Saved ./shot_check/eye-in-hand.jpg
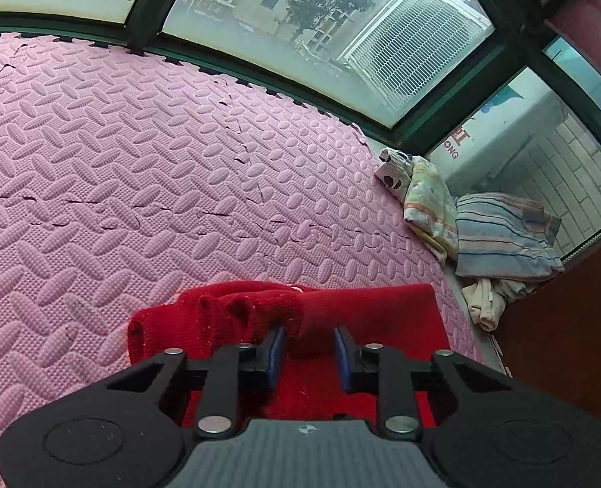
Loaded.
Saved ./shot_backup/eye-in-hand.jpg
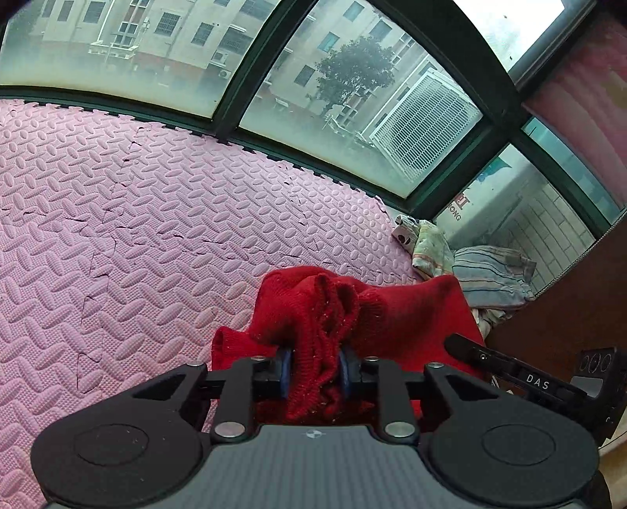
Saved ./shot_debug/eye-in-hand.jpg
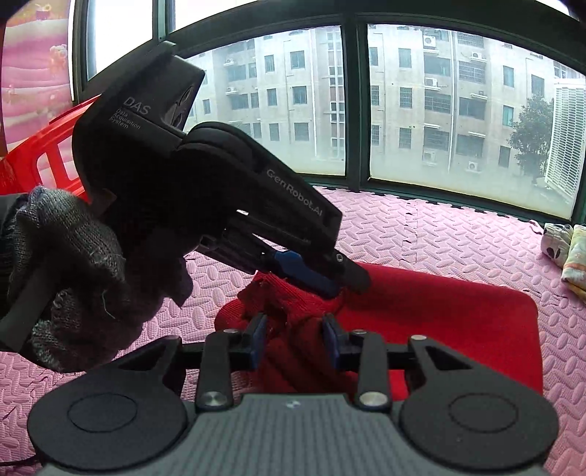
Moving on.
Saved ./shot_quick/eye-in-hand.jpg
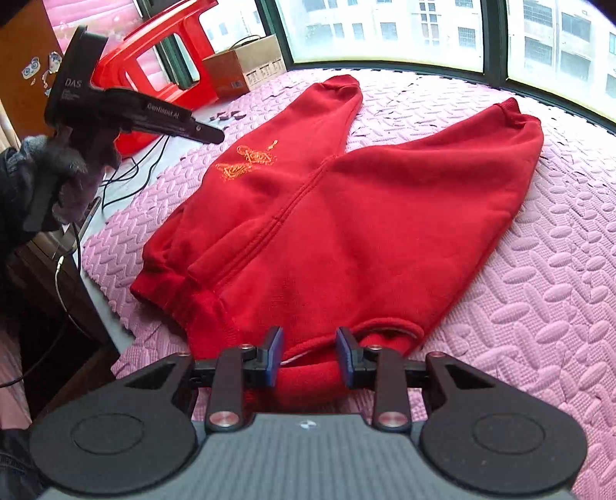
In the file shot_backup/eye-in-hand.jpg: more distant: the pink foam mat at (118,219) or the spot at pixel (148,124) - the spot at pixel (148,124)
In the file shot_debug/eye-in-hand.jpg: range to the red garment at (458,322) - 16.3 cm
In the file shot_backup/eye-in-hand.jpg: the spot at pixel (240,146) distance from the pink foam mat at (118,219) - 33.2 cm
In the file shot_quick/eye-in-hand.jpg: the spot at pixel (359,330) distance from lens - 15.8 cm
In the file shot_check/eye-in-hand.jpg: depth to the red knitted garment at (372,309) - 19.0 cm
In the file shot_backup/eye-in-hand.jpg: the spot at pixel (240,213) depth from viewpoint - 39.9 cm
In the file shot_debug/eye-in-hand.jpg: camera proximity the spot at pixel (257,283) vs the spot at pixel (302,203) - the spot at pixel (302,203)
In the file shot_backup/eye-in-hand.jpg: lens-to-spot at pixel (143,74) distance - 37.6 cm
